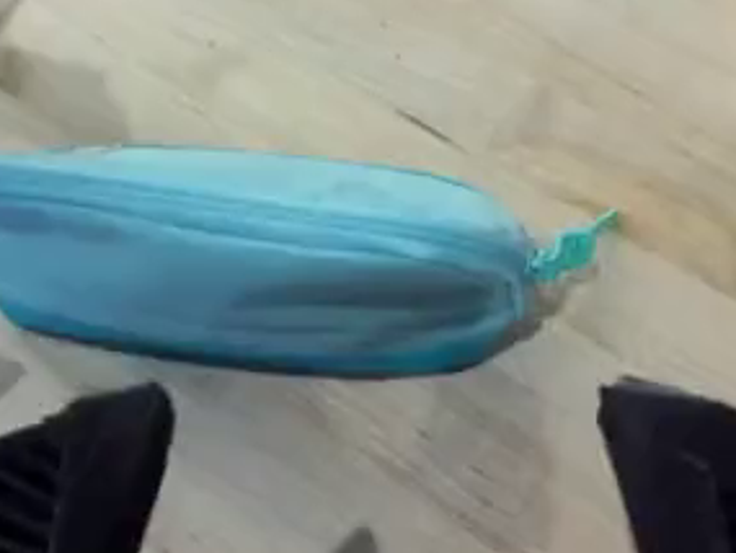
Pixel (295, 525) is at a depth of 14.3 inches.
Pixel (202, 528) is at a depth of 14.5 inches.
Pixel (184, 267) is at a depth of 13.2 inches.
